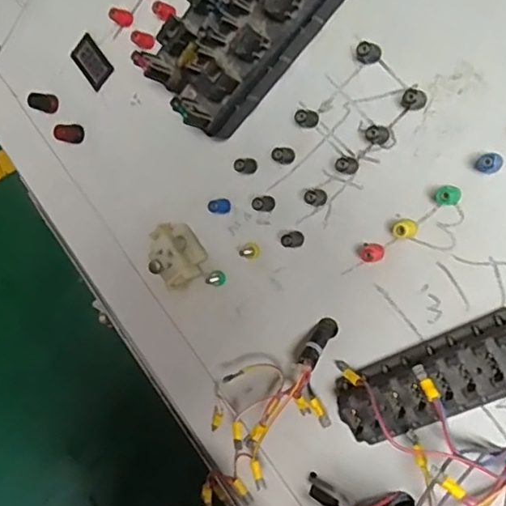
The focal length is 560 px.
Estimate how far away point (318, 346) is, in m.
0.426
